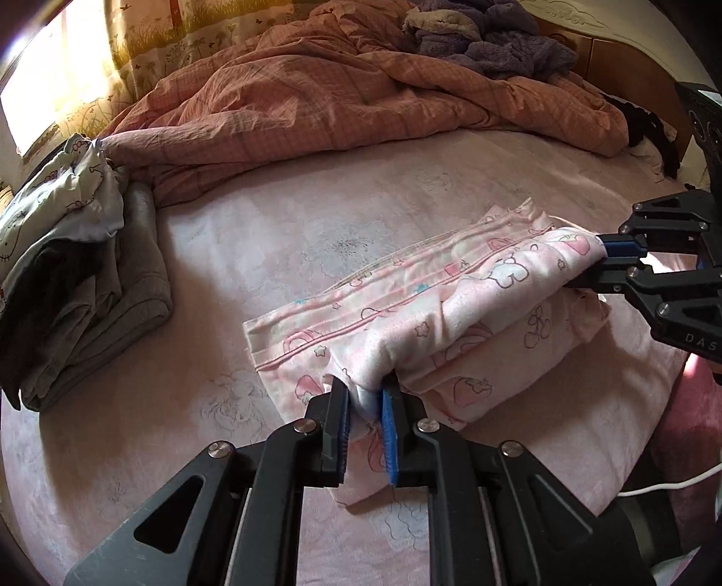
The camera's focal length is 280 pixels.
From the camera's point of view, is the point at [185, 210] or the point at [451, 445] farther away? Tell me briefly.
the point at [185, 210]

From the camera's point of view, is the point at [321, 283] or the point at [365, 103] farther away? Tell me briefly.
the point at [365, 103]

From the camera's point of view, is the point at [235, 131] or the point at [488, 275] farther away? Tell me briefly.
the point at [235, 131]

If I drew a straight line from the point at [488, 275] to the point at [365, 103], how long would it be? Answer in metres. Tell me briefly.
Just about 0.38m.

